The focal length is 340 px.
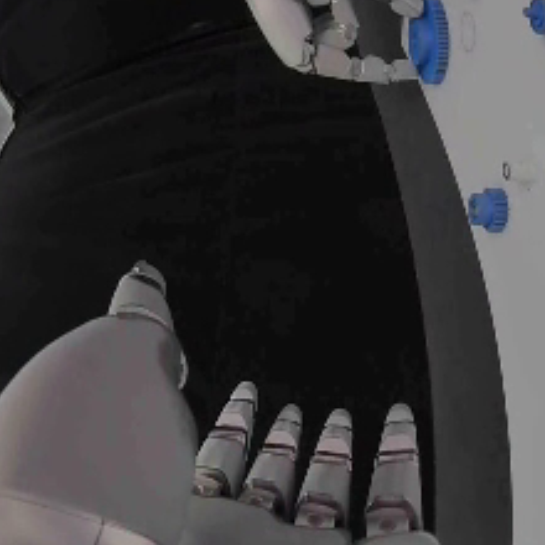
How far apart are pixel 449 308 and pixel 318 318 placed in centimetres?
32.6

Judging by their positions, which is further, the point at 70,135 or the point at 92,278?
the point at 70,135

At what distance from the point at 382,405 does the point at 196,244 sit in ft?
1.367

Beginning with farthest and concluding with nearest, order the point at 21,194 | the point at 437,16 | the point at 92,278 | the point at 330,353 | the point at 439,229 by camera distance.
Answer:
the point at 21,194 > the point at 92,278 > the point at 330,353 > the point at 439,229 > the point at 437,16

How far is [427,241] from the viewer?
30.3 cm

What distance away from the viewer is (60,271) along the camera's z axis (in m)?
0.703

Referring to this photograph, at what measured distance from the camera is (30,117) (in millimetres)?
1039

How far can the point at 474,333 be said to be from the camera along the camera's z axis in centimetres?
21.3

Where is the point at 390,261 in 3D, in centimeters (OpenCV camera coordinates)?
(20.8, -1.7, 59.6)

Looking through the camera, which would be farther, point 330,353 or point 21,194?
point 21,194

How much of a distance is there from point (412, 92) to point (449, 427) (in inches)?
9.37

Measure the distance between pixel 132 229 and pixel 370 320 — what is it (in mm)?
517

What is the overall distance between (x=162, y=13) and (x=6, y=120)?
74.7 cm

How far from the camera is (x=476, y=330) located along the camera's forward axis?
20.9 centimetres

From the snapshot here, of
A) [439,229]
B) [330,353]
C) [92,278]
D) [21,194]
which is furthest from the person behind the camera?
[21,194]

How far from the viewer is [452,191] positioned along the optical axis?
0.248 metres

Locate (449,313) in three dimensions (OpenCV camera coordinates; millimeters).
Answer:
(140, 23, 255)

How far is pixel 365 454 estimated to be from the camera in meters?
0.476

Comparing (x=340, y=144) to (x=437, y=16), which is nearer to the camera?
(x=437, y=16)

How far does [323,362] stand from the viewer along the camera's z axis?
0.540 m

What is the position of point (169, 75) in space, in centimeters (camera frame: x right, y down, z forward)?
(-28.5, -48.3, 93.6)

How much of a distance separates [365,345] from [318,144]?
363 millimetres

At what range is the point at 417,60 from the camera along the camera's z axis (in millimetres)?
232
